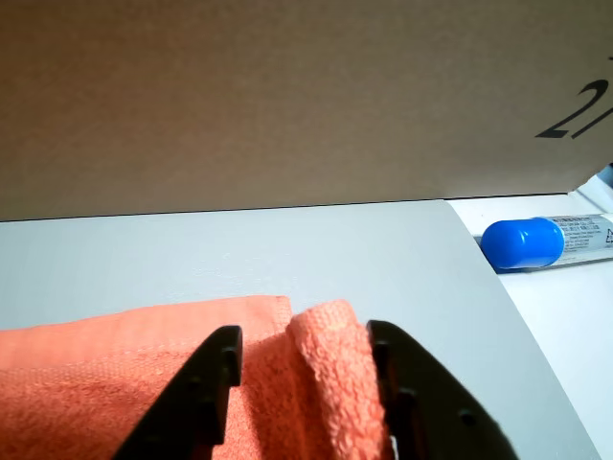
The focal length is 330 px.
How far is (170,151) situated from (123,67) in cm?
3.2

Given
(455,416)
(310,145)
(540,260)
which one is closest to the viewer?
(455,416)

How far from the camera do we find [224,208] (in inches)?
6.13

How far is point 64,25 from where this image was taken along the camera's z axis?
8.0 centimetres

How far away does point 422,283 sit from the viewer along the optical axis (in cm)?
15.8

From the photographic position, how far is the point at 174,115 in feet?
0.35

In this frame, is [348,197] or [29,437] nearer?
[29,437]

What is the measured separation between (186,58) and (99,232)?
0.264 feet

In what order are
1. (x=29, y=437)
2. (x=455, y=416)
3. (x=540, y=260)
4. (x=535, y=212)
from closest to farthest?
(x=455, y=416) → (x=29, y=437) → (x=540, y=260) → (x=535, y=212)

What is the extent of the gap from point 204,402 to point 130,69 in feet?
0.30

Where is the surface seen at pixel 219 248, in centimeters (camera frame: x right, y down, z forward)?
(-2.6, -0.1, 14.6)

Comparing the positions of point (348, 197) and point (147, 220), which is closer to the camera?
point (147, 220)

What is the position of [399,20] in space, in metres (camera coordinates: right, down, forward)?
(0.035, -0.068, 0.097)

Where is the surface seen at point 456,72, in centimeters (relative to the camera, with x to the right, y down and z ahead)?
(6.3, -6.4, 11.8)

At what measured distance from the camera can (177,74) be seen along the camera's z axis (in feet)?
0.32

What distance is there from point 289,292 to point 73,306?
0.08 m

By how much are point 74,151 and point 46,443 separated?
3.52 inches

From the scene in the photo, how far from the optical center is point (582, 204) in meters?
0.23

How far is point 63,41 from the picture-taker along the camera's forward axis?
0.08 metres

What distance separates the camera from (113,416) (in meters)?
0.10

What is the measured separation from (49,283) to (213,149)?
7.8 centimetres

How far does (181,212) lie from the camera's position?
0.496 ft
